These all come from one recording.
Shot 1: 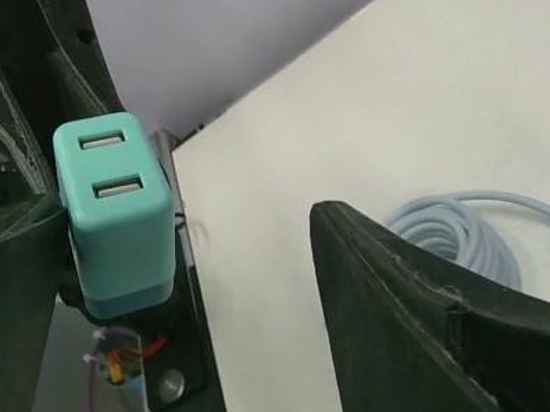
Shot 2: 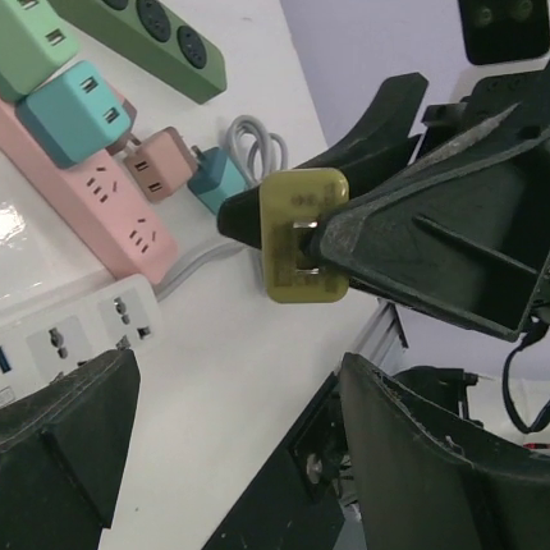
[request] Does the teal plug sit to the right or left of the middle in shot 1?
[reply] left
